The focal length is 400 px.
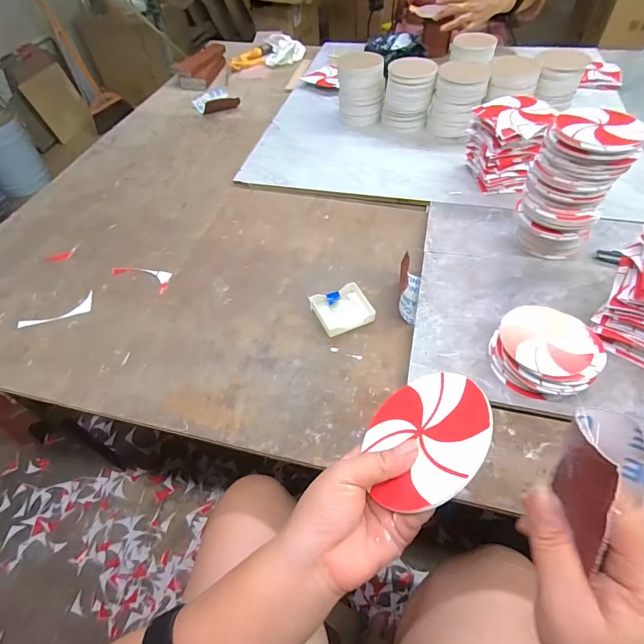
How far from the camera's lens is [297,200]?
0.77 meters

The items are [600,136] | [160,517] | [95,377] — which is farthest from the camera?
[160,517]

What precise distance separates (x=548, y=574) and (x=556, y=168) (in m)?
0.48

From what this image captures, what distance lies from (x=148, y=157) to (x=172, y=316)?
19.56 inches

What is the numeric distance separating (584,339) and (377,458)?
1.139ft

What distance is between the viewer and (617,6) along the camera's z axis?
2014 mm

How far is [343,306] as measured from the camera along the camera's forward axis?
1.956ft

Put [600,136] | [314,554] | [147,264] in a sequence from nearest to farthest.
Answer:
[314,554]
[600,136]
[147,264]

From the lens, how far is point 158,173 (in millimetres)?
852

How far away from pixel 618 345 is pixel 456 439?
391 millimetres

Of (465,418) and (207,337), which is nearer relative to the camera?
(465,418)

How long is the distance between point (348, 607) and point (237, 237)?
2.249 ft

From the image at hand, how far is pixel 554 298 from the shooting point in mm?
563

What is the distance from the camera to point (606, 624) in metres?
0.18

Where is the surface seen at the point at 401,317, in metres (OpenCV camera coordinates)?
(0.115, -0.006, 0.576)

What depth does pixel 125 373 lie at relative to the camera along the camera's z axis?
537mm

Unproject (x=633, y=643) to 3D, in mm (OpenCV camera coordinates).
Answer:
(135, 139, 172)

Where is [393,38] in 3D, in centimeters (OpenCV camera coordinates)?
(18.7, -74.1, 104.0)

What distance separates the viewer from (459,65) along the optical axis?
0.82 meters

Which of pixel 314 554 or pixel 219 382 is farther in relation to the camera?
pixel 219 382

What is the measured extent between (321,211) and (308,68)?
0.62 metres

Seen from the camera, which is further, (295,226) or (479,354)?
(295,226)

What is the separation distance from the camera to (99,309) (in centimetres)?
62.1
